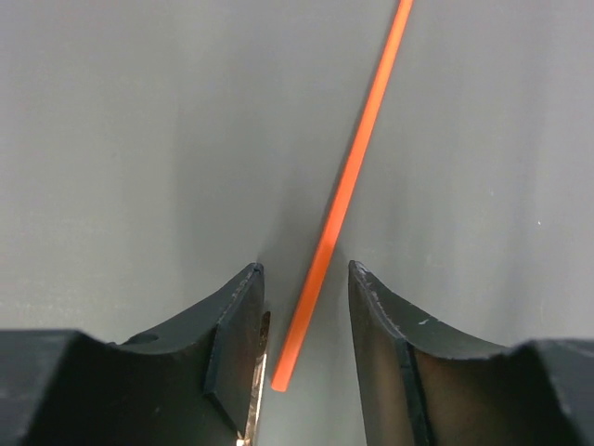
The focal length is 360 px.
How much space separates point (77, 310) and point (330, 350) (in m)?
0.10

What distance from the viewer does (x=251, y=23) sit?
0.14 m

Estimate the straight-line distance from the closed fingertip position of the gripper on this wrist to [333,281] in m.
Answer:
0.01

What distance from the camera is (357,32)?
5.56 inches

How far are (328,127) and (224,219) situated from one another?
0.180ft

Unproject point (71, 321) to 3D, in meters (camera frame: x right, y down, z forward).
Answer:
(-0.089, 0.038, 0.138)

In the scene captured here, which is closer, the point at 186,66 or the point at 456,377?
the point at 456,377

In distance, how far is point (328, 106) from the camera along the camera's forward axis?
0.469 ft

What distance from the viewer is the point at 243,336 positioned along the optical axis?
0.324 feet

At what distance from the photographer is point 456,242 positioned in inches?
6.14

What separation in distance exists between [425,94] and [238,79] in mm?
76

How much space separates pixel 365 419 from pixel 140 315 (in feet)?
0.30

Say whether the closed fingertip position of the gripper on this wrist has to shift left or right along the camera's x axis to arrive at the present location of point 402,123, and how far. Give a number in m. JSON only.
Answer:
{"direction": "right", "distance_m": 0.040}

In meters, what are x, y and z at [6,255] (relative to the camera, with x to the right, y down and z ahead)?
(-0.110, 0.012, 0.133)

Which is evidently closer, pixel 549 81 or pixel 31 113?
pixel 31 113

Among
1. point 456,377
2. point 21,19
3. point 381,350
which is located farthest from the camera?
point 21,19

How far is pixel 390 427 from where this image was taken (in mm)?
71

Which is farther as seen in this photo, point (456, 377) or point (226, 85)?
point (226, 85)

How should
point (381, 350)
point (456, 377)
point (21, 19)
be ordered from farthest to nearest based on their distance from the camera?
point (21, 19)
point (381, 350)
point (456, 377)

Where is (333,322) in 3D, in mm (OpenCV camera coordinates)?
(13, 42, 152)

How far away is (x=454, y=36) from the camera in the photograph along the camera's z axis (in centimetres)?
14.6

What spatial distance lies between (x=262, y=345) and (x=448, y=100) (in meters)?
0.13

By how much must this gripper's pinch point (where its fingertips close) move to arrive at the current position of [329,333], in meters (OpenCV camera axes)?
(0.011, 0.027, 0.003)

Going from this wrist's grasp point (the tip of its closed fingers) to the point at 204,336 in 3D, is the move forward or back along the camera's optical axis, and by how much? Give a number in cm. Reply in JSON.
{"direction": "back", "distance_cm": 7.4}

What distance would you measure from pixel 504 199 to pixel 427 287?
0.05 m

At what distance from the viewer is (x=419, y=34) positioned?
14.5 centimetres

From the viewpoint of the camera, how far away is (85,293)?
13.8cm
